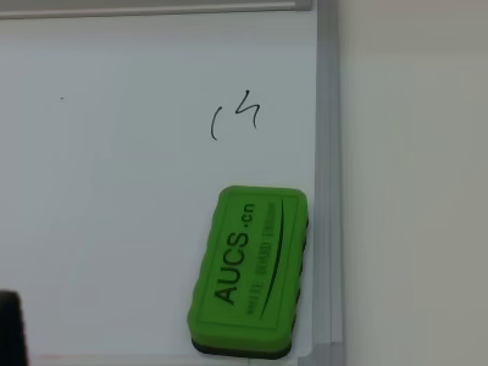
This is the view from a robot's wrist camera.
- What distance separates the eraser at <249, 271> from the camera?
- About 41.9 centimeters
